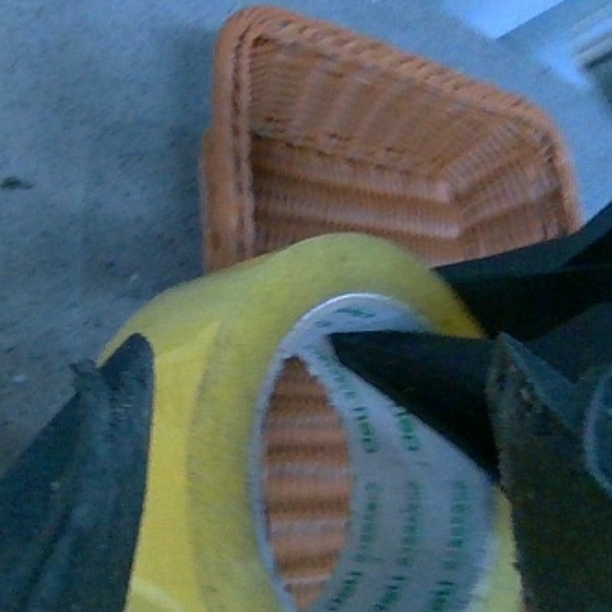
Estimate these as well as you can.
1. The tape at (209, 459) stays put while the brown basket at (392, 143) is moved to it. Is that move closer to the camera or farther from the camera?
Closer.
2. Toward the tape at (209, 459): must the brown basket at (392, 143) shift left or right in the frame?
Left.
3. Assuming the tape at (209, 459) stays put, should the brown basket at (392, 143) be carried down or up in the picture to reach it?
Down.
